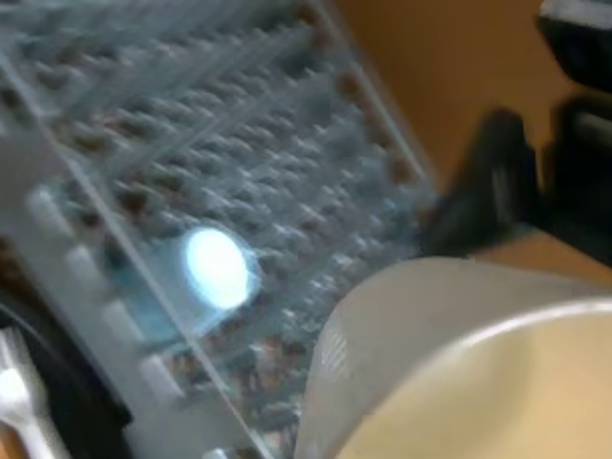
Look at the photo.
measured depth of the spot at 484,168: 29.2 cm
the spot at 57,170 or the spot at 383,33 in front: the spot at 57,170
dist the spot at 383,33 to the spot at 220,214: 40.5 cm
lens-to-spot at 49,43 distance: 50.6 cm
